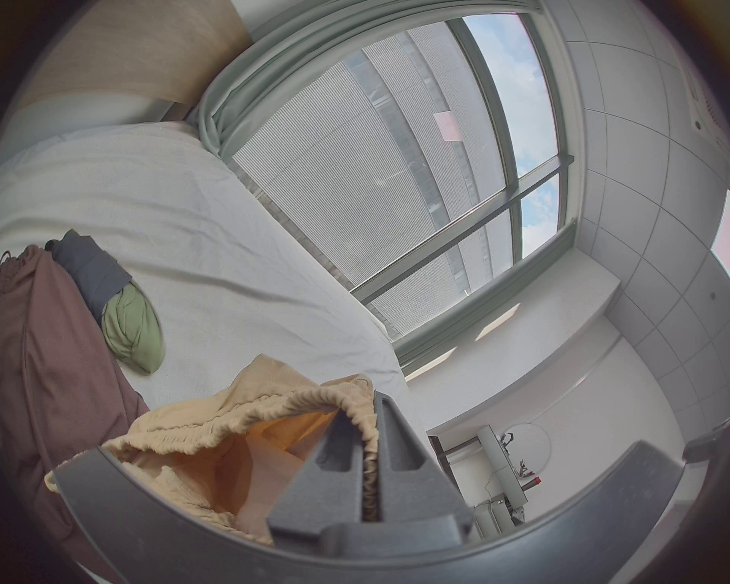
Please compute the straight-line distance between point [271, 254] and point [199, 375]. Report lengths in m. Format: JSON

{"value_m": 0.562}

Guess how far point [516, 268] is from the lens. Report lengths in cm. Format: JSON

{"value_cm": 171.5}

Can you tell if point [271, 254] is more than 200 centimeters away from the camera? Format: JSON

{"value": false}

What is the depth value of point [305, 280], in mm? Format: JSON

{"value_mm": 885}

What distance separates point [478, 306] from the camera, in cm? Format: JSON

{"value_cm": 185.5}

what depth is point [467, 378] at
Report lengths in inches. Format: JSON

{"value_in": 70.8}

